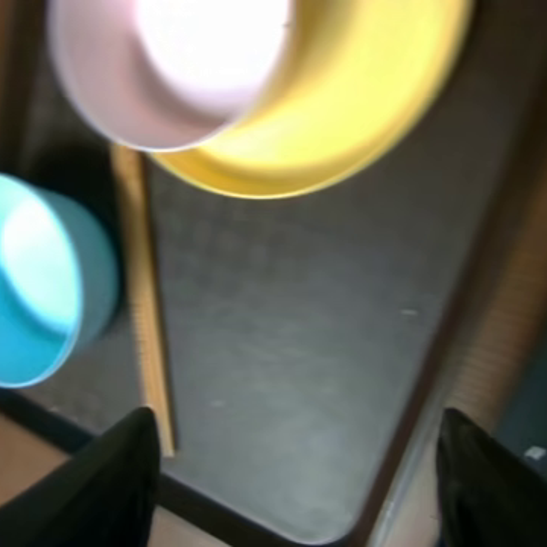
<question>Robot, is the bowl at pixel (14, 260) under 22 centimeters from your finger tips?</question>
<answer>No</answer>
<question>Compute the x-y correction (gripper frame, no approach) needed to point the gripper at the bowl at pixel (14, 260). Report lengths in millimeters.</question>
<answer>184 millimeters left, 56 millimeters down</answer>
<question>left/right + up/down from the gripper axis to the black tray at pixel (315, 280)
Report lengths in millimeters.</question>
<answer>11 millimeters right, 41 millimeters down</answer>
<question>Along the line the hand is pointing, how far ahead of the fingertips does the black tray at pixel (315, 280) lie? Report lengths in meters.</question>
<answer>0.162 meters</answer>
